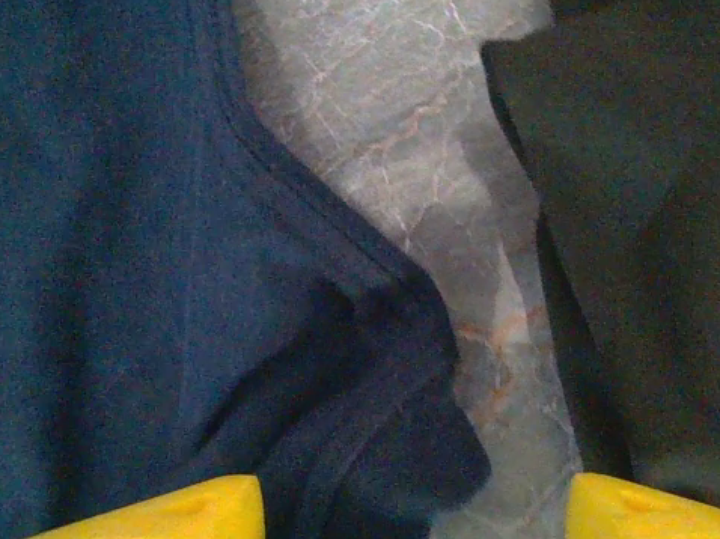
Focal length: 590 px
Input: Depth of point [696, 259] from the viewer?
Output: ~86 millimetres
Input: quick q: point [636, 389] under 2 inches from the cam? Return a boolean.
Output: false
